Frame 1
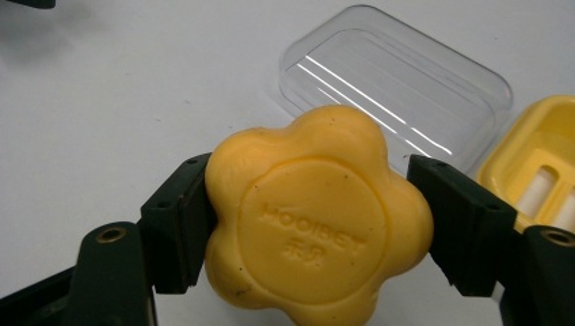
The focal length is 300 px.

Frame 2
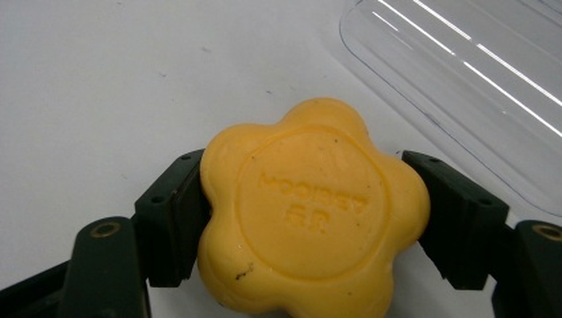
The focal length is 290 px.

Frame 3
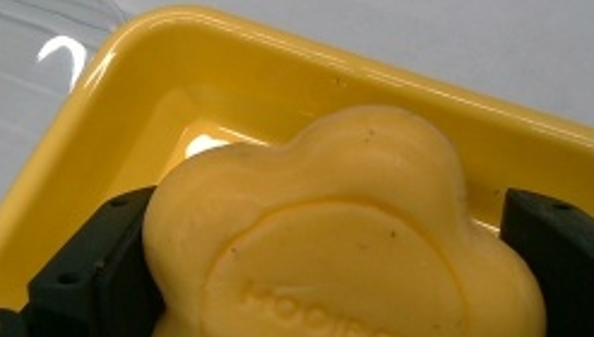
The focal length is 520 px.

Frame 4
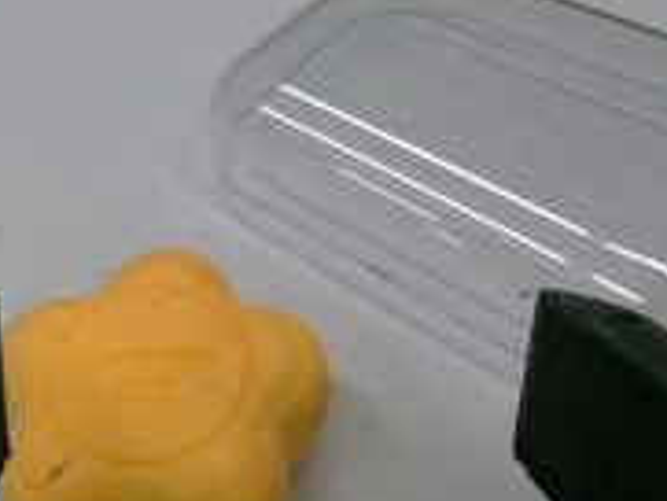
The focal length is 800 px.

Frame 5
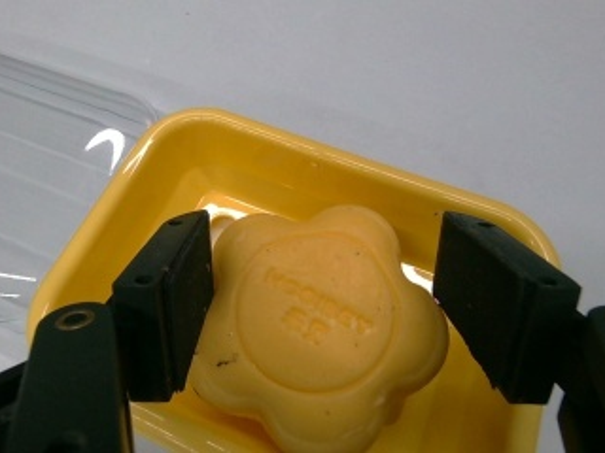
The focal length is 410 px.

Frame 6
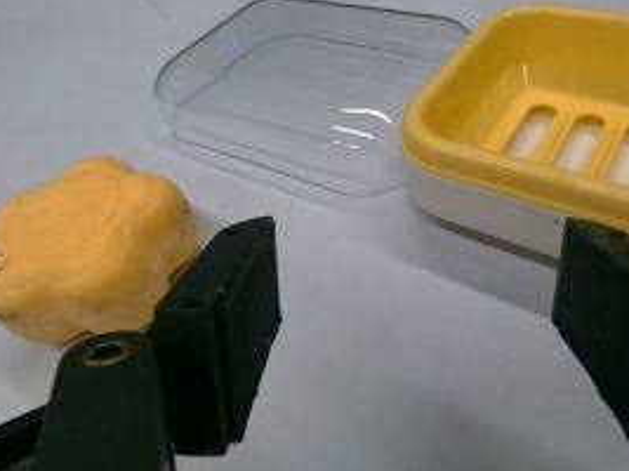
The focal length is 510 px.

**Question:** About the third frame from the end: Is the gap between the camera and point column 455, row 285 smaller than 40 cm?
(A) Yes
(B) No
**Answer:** (A)

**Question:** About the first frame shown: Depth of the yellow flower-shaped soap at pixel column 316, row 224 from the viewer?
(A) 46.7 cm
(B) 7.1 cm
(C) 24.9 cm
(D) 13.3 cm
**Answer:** (B)

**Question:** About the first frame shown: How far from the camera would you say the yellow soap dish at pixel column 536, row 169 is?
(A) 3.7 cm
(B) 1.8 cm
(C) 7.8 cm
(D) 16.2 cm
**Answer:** (D)

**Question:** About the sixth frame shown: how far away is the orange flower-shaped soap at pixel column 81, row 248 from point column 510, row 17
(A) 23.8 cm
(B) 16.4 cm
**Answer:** (B)

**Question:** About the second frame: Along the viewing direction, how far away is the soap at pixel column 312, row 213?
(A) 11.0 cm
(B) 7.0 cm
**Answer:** (B)

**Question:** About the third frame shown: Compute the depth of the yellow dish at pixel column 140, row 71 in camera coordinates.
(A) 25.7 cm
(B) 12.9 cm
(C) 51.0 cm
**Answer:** (B)

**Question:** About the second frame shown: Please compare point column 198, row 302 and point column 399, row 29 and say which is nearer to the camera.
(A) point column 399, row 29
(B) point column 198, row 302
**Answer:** (B)

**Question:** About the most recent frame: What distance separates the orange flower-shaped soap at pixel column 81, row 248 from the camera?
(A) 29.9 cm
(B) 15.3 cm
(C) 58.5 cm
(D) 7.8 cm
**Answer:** (B)

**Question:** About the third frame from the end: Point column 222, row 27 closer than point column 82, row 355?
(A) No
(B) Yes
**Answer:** (A)

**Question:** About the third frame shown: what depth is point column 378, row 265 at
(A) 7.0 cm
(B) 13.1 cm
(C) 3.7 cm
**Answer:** (A)

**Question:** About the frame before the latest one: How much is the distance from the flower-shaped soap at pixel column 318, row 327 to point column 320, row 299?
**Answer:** 0.7 cm.

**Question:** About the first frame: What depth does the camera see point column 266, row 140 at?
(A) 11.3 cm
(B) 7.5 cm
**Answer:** (B)

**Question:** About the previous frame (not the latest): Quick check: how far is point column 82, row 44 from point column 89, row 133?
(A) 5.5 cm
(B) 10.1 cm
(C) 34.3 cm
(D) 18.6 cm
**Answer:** (A)

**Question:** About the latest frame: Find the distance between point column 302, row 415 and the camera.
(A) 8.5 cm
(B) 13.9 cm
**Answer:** (B)

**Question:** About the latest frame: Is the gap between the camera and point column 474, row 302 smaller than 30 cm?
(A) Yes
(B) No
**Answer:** (A)

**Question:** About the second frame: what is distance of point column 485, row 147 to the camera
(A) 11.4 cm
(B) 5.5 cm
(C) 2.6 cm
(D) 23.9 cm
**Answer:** (A)

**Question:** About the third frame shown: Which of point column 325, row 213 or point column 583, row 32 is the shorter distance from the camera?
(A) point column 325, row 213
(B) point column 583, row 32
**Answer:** (A)

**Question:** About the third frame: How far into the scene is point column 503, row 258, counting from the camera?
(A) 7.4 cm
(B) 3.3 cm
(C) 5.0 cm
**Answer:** (A)

